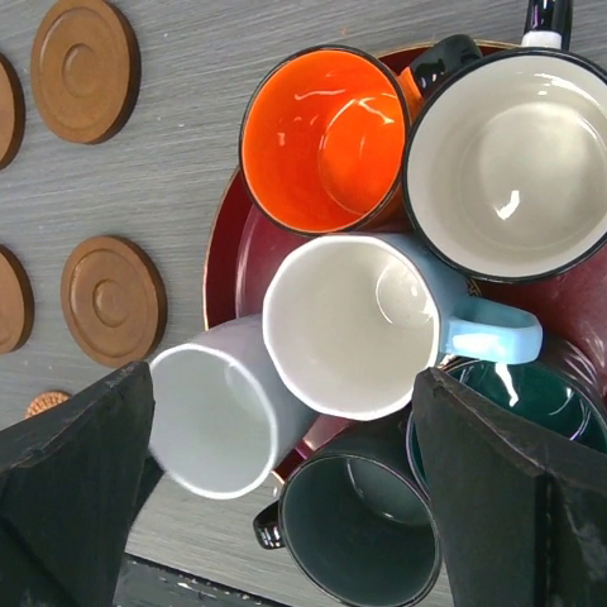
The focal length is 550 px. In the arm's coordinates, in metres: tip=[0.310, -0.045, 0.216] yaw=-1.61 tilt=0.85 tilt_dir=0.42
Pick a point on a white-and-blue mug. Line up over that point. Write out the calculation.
White-and-blue mug: at (372, 310)
Going straight down, the gripper lands at: (439, 298)
Gap right in the picture ≈ -0.032 m
Gap up in the picture ≈ -0.006 m
Picture right, in the arm's axes = (cos(yaw), sin(yaw)) = (cos(-1.61), sin(-1.61)) = (-0.039, -0.999)
Picture up, in the arm's axes = (-sin(yaw), cos(yaw)) = (0.999, -0.039)
Move = gap right × picture right + gap up × picture up = -0.032 × (-0.039, -0.999) + (-0.006) × (0.999, -0.039) = (-0.005, 0.032) m
Goal = tip + move = (0.310, -0.045) + (-0.005, 0.032) = (0.305, -0.013) m
Distance to move = √((-0.005)² + 0.032²) = 0.032 m
Already lined up (within 0.02 m)? 0.032 ≥ 0.02, so no
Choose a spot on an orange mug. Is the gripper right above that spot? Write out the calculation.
Orange mug: at (331, 113)
Going straight down, the gripper lands at: (439, 298)
Gap right in the picture ≈ -0.062 m
Gap up in the picture ≈ 0.109 m
Picture right, in the arm's axes = (cos(yaw), sin(yaw)) = (cos(-1.61), sin(-1.61)) = (-0.039, -0.999)
Picture up, in the arm's axes = (-sin(yaw), cos(yaw)) = (0.999, -0.039)
Move = gap right × picture right + gap up × picture up = -0.062 × (-0.039, -0.999) + 0.109 × (0.999, -0.039) = (0.111, 0.058) m
Goal = tip + move = (0.310, -0.045) + (0.111, 0.058) = (0.421, 0.013) m
Distance to move = √(0.111² + 0.058²) = 0.125 m
Lined up (within 0.02 m)? 0.125 ≥ 0.02, so no
